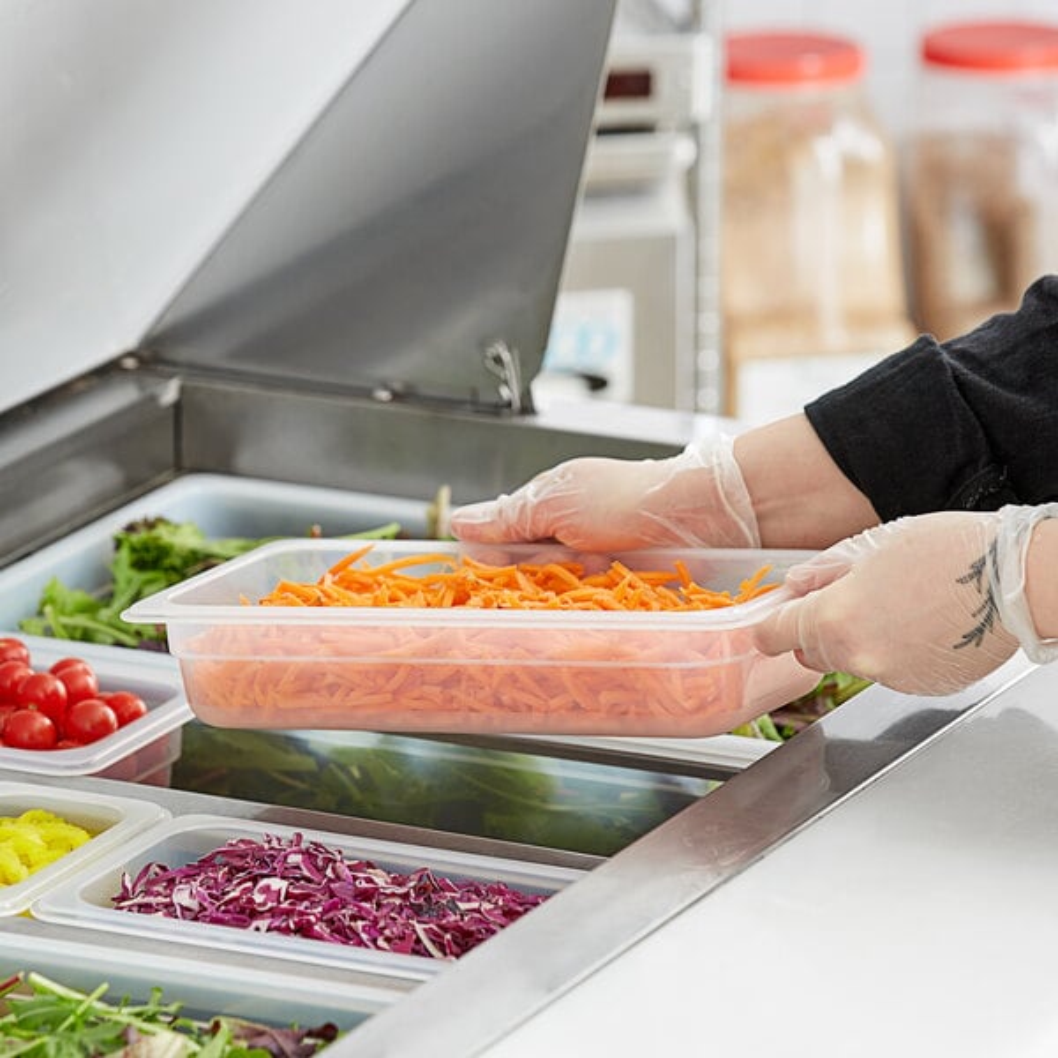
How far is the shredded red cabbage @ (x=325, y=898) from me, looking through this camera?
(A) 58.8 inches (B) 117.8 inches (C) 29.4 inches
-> (A) 58.8 inches
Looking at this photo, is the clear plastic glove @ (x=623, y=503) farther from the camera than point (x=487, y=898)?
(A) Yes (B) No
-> (A) Yes
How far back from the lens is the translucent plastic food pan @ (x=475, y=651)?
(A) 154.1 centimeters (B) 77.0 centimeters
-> (A) 154.1 centimeters
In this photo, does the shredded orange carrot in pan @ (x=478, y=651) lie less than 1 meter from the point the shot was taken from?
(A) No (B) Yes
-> (A) No
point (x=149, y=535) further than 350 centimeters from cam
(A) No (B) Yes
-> (A) No
